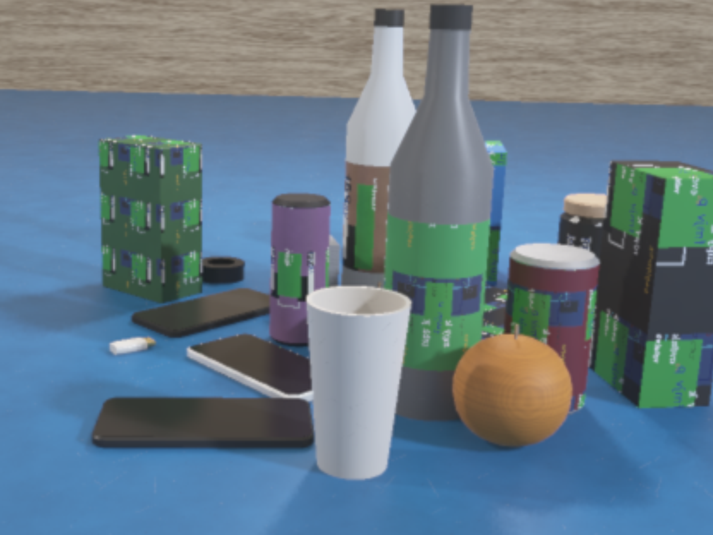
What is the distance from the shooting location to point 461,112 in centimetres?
67.7

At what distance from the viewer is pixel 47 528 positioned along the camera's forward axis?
1.762 ft

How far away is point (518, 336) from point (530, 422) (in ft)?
0.208

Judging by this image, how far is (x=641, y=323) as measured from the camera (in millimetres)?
750

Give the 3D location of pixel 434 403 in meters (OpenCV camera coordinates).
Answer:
(0.058, 0.101, 0.710)

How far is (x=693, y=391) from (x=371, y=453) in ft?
0.970

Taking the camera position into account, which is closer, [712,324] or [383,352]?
[383,352]

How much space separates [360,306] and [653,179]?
25.5cm

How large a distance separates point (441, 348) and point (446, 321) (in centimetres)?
2.1

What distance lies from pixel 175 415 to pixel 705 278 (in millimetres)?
412

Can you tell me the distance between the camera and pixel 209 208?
4.843 feet

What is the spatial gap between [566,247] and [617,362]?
11.4 centimetres

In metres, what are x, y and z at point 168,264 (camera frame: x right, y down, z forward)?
(-0.194, -0.003, 0.969)

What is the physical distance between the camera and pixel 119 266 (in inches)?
39.43

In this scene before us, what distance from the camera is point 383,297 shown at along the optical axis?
0.636 metres

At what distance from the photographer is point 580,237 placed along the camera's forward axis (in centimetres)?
96.7

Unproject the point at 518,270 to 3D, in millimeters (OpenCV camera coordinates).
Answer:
(121, 2, 717)

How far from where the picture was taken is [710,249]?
733 millimetres

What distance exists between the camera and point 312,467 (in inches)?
24.81
